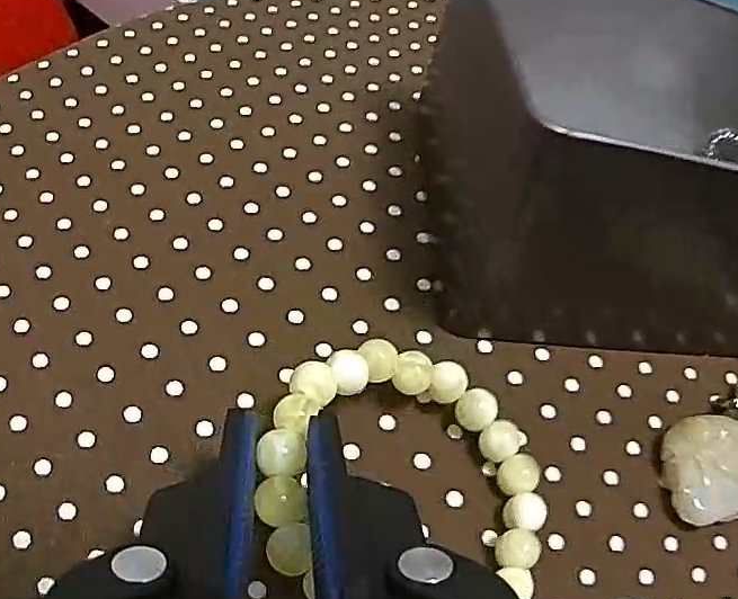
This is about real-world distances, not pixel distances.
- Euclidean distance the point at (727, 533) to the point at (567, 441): 0.053 m
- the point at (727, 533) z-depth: 0.157 m
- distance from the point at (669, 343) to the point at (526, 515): 0.075 m
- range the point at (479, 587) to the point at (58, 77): 0.209 m
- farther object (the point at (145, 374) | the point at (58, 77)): the point at (58, 77)
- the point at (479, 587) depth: 0.074 m
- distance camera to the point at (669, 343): 0.186 m
